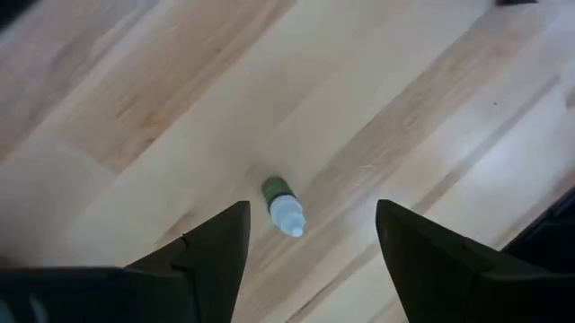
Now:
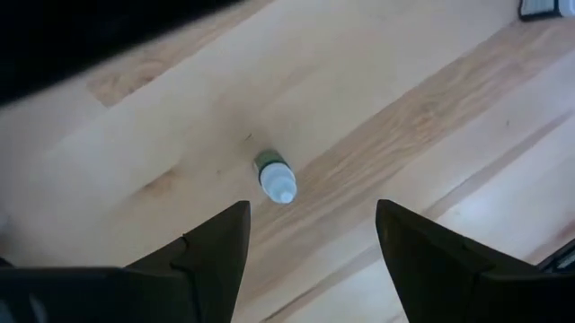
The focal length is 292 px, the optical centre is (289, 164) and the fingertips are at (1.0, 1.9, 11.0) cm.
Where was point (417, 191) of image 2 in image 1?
[417, 181]
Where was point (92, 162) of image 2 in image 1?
[115, 223]
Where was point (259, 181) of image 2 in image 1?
[268, 211]
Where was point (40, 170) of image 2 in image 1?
[70, 240]
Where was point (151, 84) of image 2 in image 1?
[154, 144]
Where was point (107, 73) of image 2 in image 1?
[111, 146]
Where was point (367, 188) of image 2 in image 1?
[368, 190]
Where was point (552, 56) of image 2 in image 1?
[531, 33]
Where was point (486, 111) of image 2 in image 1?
[473, 96]
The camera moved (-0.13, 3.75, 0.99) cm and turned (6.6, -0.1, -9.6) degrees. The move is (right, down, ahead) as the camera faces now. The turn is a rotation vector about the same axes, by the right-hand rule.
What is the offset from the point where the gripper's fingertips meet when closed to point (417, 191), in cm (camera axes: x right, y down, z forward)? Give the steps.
In image 1: (417, 181)
Lens distortion: small
Without the rotation = (417, 181) rotated by (-6.6, 0.1, 9.6) degrees = (412, 237)
Parallax in y = 237 - 191 = 46 px
Pixels from centre = 237 - 164 = 73 px
Depth = (focal length * move down - pixels from centre * move ahead) / parallax = (292 * 3.75 - 73 * 0.99) / 46 = (1095 - 72.27) / 46 = 1022.73 / 46 = 22.2 cm
Right of the camera = (x - centre x) * depth / focal length = (417 - 289) * 22.2 / 292 = 9.7 cm
Down from the camera = (y - centre y) * depth / focal length = (191 - 164) * 22.2 / 292 = 2.1 cm
Offset = (right, down, depth) - fingertips = (9.7, 2.1, 22.2) - (1.0, 1.9, 11.0) = (8.7, 0.2, 11.2) cm
If I closed now, would that point be between the fingertips? no
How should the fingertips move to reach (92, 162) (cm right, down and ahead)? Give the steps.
In image 1: (115, 223)
Lens distortion: small
Without the rotation = (115, 223) rotated by (-6.6, 0.1, 9.6) degrees = (101, 228)
Parallax in y = 228 - 162 = 66 px
Pixels from centre = 228 - 164 = 64 px
Depth = (focal length * move down - pixels from centre * move ahead) / parallax = (292 * 3.75 - 64 * 0.99) / 66 = (1095 - 63.36) / 66 = 1031.64 / 66 = 15.6 cm
Right of the camera = (x - centre x) * depth / focal length = (92 - 289) * 15.6 / 292 = -10.5 cm
Down from the camera = (y - centre y) * depth / focal length = (162 - 164) * 15.6 / 292 = -0.1 cm
Offset = (right, down, depth) - fingertips = (-10.5, -0.1, 15.6) - (1.0, 1.9, 11.0) = (-11.5, -2.0, 4.6) cm
If I closed now, would that point be between the fingertips? no
